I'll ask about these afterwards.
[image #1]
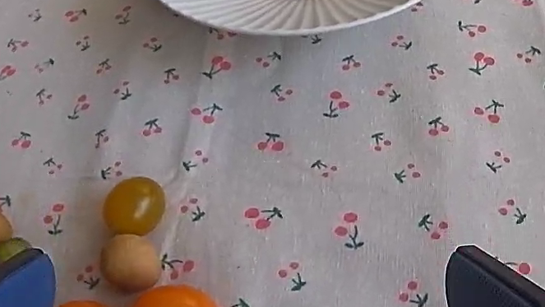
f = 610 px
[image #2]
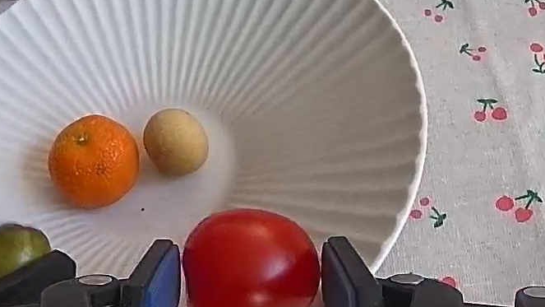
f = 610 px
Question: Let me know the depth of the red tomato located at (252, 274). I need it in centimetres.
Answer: ~12.7 centimeters

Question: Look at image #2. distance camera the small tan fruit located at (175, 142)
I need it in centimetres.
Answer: ~23.7 centimeters

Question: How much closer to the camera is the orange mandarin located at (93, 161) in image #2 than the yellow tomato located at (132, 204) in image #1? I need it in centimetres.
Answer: 5.7 centimeters

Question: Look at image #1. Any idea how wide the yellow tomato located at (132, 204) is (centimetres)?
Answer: ~3.0 centimeters

